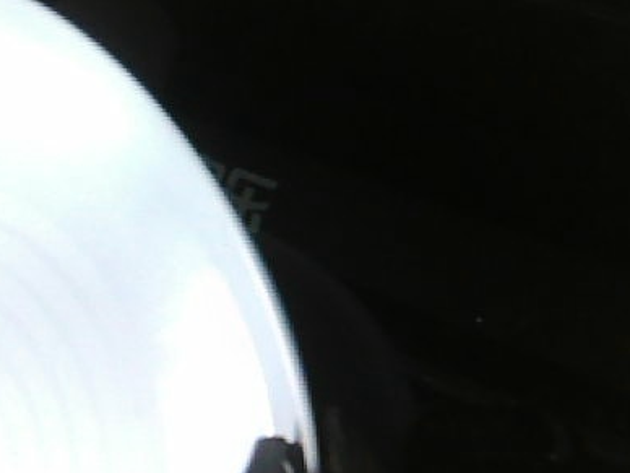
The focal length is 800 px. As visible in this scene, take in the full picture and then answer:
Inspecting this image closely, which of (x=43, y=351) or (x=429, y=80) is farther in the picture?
(x=429, y=80)

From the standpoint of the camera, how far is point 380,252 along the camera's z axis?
19.6 cm

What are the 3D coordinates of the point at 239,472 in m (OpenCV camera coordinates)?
(-0.012, 0.038, 0.128)

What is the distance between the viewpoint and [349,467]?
3.87 inches

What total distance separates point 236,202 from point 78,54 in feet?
0.268

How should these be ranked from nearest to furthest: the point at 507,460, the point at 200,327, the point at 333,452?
the point at 333,452 < the point at 200,327 < the point at 507,460

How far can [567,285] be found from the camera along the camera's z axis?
0.614ft

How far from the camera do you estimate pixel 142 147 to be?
0.129 meters

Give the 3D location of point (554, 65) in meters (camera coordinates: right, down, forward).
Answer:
(0.058, -0.041, 0.199)

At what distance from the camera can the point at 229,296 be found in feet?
0.415

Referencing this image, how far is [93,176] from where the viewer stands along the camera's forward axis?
0.136 meters

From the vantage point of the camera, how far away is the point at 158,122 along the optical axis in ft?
0.411

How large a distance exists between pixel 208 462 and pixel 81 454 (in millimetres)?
29

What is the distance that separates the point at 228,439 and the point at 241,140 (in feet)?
0.326

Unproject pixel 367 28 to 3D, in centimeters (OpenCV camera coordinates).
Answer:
(1.4, -5.4, 21.1)

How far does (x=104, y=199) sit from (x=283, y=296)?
7.1 cm

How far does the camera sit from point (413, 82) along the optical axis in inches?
8.05

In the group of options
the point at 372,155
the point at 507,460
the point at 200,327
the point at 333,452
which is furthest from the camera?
the point at 372,155

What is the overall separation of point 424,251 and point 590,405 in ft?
0.168

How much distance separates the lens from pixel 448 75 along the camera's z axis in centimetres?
20.3

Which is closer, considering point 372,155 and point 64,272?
point 64,272

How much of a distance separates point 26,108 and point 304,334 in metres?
0.087

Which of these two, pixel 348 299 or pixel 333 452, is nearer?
pixel 333 452
